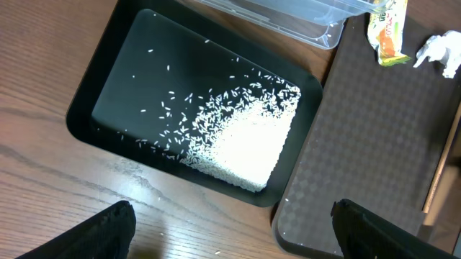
Give me the in-plane correction for aiming the gripper at the black tray at pixel (171, 31). Use millimetres. Answer in a sentence.
You point straight at the black tray at pixel (171, 31) after moving 79 millimeters to the left and 54 millimeters up.
How far must you still advance to be level with the black tray at pixel (171, 31) (millimetres)? Answer in a sentence.
Counting only the direction the gripper points, the black tray at pixel (171, 31) is ahead of the jaw tips by 258 millimeters.
